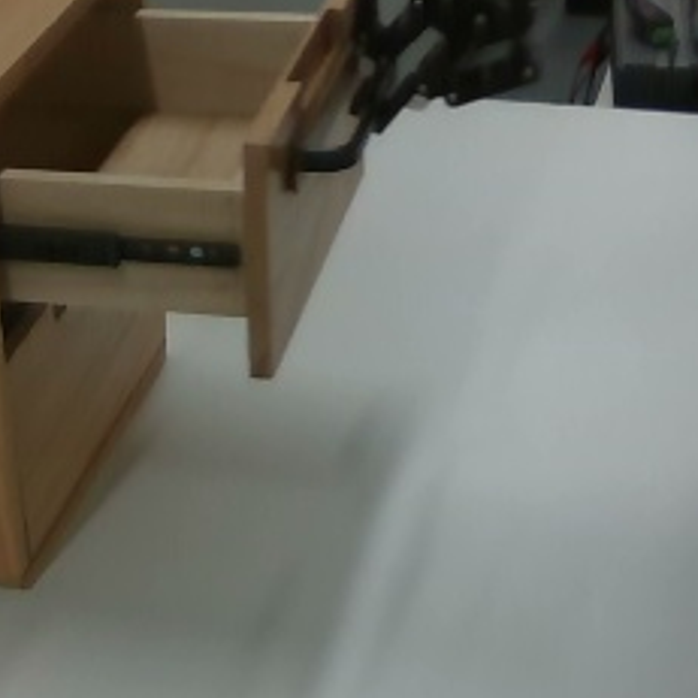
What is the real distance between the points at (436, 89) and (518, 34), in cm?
6.1
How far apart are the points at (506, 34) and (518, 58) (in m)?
0.02
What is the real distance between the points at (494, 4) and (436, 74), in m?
0.06
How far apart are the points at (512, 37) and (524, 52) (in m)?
0.02
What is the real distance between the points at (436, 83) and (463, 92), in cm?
1.8
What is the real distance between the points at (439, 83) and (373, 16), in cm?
6.1
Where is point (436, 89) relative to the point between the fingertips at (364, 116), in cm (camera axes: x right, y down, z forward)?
4.1, -0.9, -3.1
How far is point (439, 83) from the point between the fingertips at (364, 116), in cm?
5.5
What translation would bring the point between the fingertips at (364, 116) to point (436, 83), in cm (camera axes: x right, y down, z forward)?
3.9, -1.0, -3.9
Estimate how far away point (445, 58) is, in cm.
111.1
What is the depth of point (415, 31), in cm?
110.3
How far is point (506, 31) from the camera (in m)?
1.10
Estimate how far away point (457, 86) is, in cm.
112.7
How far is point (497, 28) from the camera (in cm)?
109.7
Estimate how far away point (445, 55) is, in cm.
111.0
